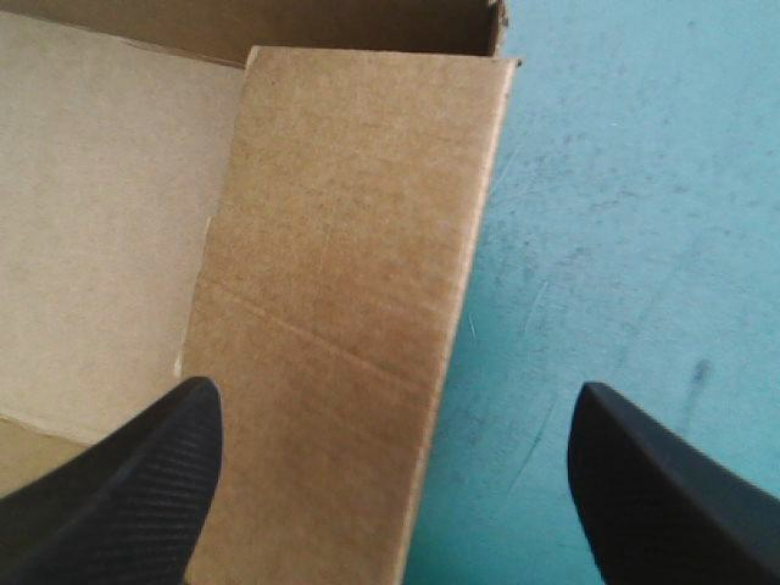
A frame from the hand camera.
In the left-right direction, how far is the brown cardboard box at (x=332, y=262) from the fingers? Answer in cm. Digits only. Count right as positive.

-1.7

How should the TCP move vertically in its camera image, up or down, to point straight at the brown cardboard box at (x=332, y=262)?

up

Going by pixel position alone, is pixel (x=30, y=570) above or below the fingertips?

below

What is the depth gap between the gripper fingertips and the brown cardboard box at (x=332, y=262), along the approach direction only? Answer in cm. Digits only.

4.8

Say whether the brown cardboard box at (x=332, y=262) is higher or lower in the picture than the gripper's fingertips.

higher

